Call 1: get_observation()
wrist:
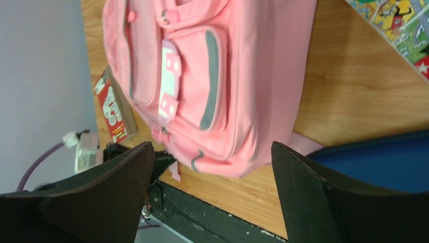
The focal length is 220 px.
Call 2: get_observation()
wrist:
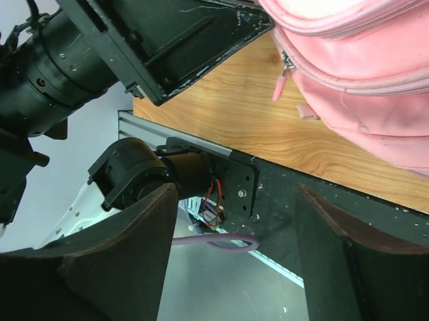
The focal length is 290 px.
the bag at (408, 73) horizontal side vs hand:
Right.
